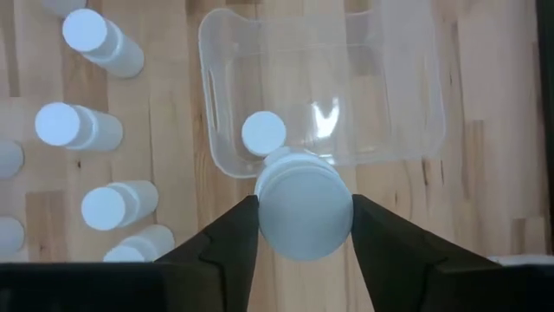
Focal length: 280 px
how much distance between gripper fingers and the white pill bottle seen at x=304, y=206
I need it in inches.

0.3

